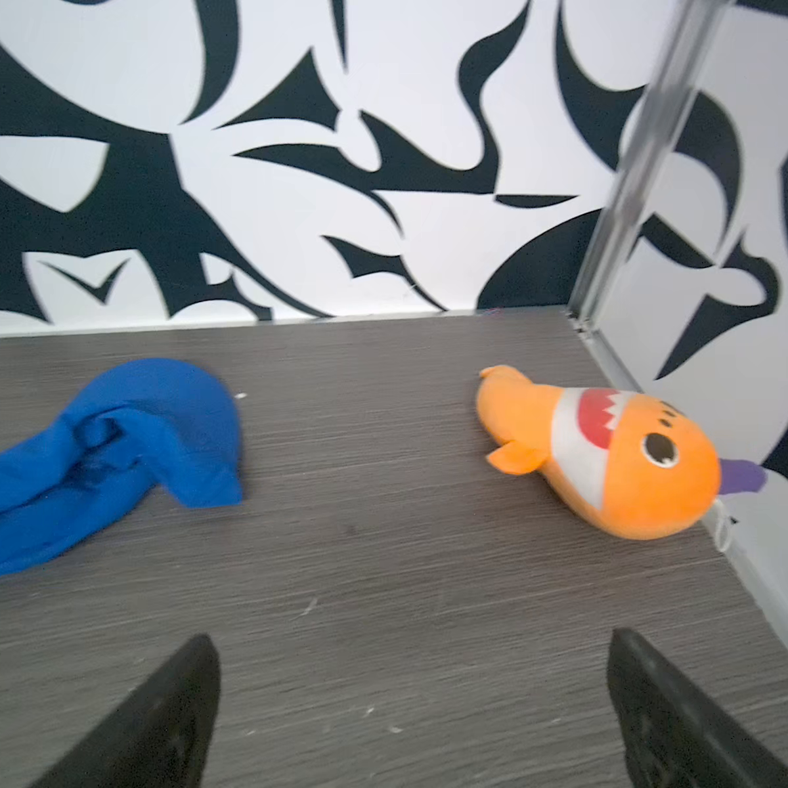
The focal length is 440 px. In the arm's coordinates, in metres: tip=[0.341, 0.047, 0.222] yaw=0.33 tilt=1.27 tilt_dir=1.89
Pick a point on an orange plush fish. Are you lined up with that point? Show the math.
Orange plush fish: at (623, 455)
Spot straight below the gripper: below the image
Gap right in the image ≈ 0.148 m
Gap up in the image ≈ 0.158 m
Image right, in the arm's axes = (cos(yaw), sin(yaw)) = (cos(0.33), sin(0.33)) = (0.946, 0.324)
Image up, in the arm's axes = (-sin(yaw), cos(yaw)) = (-0.324, 0.946)
Move = gap right · image right + gap up · image up = 0.148 · (0.946, 0.324) + 0.158 · (-0.324, 0.946) = (0.089, 0.197) m
Goal = tip + move = (0.341, 0.047) + (0.089, 0.197) = (0.430, 0.244) m
Distance to move = √(0.089² + 0.197²) = 0.216 m
Lined up (within 0.02 m)? 0.216 ≥ 0.02, so no
